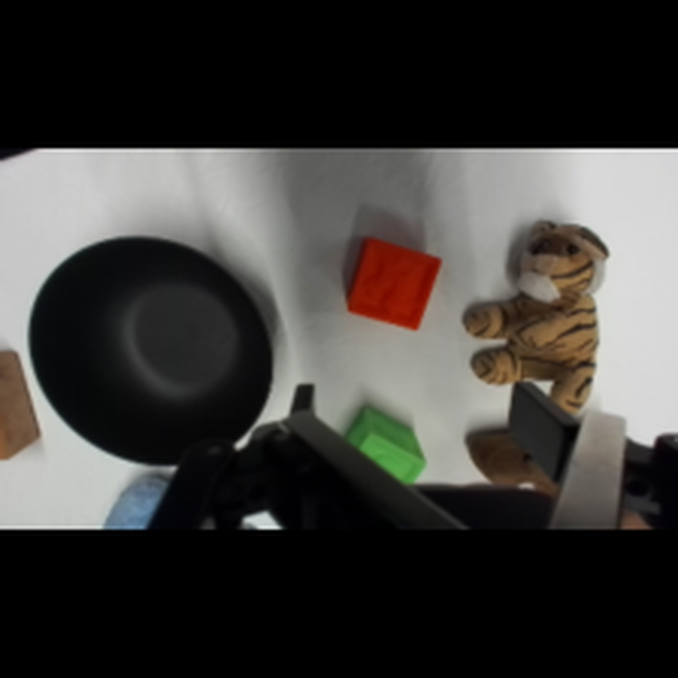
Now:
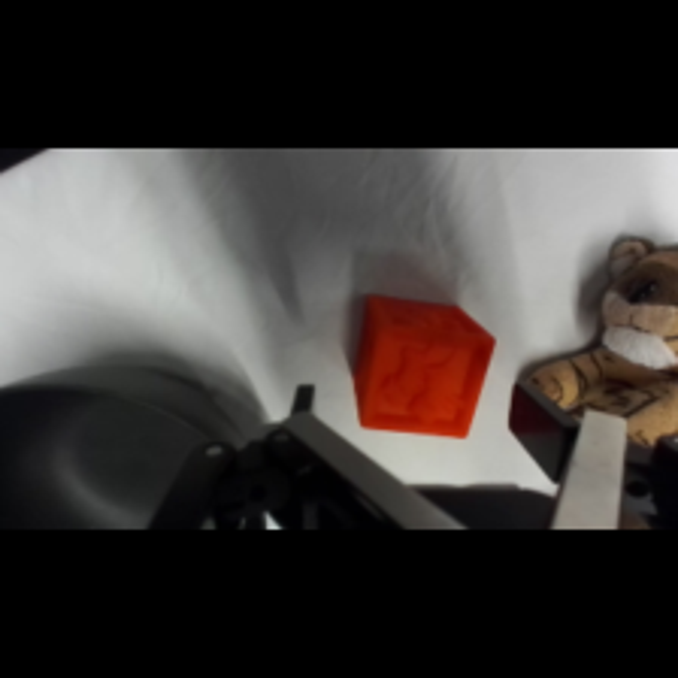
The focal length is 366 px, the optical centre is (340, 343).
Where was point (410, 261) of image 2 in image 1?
[396, 217]
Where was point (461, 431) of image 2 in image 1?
[414, 324]
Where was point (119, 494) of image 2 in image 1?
[160, 365]
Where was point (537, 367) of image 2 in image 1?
[477, 307]
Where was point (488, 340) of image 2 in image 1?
[437, 260]
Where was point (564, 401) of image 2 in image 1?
[491, 329]
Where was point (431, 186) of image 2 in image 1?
[415, 168]
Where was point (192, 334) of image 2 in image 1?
[239, 246]
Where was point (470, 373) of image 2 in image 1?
[423, 281]
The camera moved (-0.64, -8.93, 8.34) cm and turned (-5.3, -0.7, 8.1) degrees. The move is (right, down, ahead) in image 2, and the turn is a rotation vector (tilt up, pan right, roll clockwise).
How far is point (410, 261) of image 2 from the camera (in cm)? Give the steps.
In image 1: (396, 217)
Lens distortion: small
Corrected for the turn = (396, 217) rotated by (5.3, 0.7, -8.1) degrees = (381, 170)
Shift in y = 170 - 261 = -91 px
Pixels from centre = 170 - 343 = -173 px
Depth = (focal length · move down - pixels from centre · move ahead) / shift = (366 · (-8.93) - (-173) · 8.34) / (-91) = (-3268.38 - (-1442.82)) / (-91) = -1825.56 / (-91) = 20.1 cm
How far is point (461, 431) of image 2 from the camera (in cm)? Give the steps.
In image 1: (414, 324)
Lens distortion: small
Corrected for the turn = (414, 324) rotated by (5.3, 0.7, -8.1) degrees = (414, 279)
Shift in y = 279 - 431 = -152 px
Pixels from centre = 279 - 343 = -64 px
Depth = (focal length · move down - pixels from centre · move ahead) / shift = (366 · (-8.93) - (-64) · 8.34) / (-152) = (-3268.38 - (-533.76)) / (-152) = -2734.62 / (-152) = 18.0 cm
